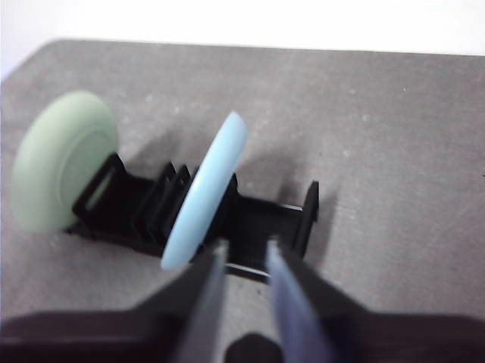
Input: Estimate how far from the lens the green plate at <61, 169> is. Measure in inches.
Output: About 16.0 inches.
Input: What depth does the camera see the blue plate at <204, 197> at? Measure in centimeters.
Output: Close to 31.3 centimeters.
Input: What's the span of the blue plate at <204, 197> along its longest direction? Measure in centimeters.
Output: Around 17.7 centimeters, longest side.
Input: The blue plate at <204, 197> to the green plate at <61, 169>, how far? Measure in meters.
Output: Estimated: 0.206 meters.
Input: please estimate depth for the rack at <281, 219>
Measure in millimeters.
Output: Maybe 473 millimeters.
